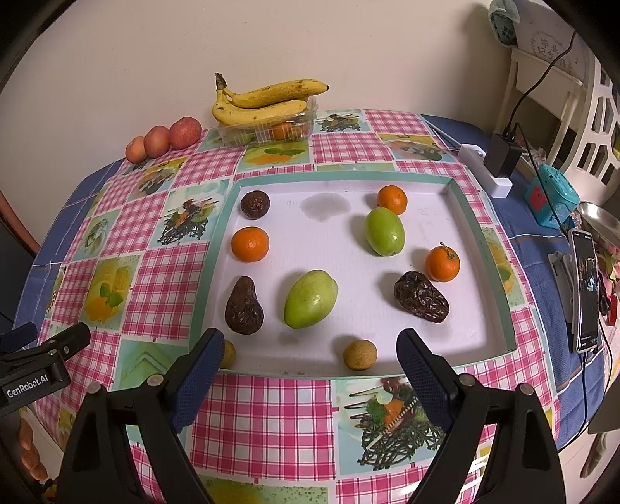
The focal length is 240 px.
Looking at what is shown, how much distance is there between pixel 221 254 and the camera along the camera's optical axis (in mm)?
245

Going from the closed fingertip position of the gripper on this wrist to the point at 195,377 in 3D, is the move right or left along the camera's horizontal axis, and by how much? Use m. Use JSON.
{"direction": "left", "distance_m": 0.043}

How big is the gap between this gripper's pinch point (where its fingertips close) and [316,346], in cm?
7.5

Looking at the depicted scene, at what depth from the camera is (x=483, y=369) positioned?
16.4cm

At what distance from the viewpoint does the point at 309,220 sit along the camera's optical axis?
0.892 feet

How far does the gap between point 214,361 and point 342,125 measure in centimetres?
46.7

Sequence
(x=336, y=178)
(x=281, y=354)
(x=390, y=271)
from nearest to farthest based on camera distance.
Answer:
(x=281, y=354) → (x=390, y=271) → (x=336, y=178)

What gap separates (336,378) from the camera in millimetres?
159

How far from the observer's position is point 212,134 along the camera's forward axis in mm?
458

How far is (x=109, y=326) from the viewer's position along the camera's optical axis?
219 millimetres

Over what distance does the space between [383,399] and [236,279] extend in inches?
7.12

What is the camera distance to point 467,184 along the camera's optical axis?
0.287m

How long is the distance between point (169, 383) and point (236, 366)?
137 mm

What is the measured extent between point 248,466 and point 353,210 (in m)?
0.286

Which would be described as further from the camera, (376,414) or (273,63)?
(273,63)

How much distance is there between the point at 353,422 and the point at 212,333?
13.8 centimetres

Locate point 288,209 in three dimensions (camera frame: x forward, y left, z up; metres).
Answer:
(0.284, 0.025, 0.069)

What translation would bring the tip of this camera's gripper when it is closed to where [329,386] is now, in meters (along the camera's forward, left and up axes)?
(0.050, -0.016, -0.063)

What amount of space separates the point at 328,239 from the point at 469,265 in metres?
0.165

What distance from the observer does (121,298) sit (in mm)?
241

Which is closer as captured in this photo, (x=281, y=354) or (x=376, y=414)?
(x=376, y=414)

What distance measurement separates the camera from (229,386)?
183 mm

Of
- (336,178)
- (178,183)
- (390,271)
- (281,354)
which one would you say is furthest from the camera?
(178,183)

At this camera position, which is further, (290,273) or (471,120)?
(471,120)

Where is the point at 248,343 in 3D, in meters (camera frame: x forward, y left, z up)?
(0.202, 0.054, -0.070)

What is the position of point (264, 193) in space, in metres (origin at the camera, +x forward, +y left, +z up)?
(0.270, 0.053, 0.087)

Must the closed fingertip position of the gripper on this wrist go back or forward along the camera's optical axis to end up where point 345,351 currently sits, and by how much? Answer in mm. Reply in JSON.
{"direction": "forward", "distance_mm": 50}
